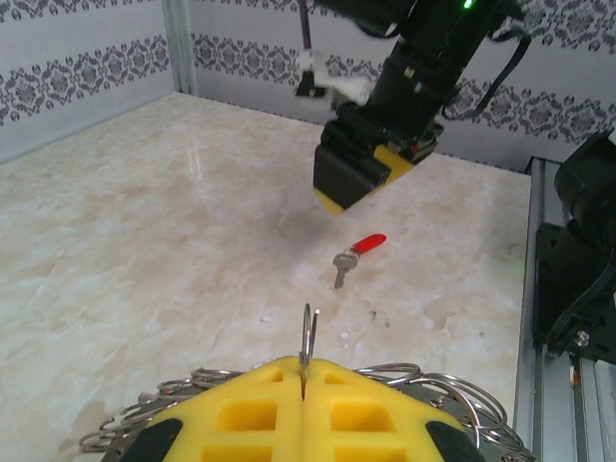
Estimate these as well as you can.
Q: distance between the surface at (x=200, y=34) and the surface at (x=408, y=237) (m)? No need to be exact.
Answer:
About 0.65 m.
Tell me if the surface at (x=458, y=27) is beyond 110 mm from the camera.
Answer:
Yep
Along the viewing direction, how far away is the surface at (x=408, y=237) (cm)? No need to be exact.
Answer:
It's roughly 47 cm from the lens.
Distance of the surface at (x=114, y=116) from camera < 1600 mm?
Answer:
Yep
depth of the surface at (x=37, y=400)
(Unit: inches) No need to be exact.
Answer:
Around 11 in.
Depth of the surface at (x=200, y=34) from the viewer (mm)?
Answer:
Its depth is about 825 mm.
